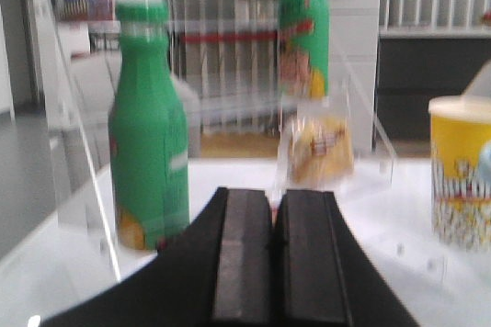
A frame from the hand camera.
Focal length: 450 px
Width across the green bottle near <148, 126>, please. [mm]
The true width of the green bottle near <148, 126> is 64 mm.
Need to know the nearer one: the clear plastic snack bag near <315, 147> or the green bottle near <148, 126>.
The clear plastic snack bag near <315, 147> and the green bottle near <148, 126> differ in depth, and the closer of them is the green bottle.
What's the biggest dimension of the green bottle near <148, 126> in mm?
Lengthwise, the green bottle near <148, 126> comes in at around 203 mm.
